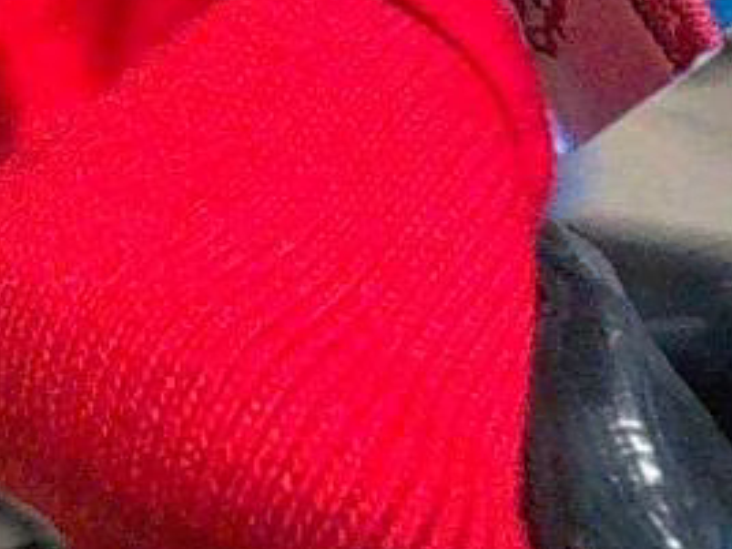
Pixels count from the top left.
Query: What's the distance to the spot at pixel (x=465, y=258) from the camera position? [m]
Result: approximately 0.067 meters
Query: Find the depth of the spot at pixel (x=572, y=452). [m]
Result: approximately 0.063 meters
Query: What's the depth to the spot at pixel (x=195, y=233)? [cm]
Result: approximately 6.3 centimeters
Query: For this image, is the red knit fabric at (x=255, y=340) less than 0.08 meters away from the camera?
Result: yes
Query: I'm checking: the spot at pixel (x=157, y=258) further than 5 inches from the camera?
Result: no
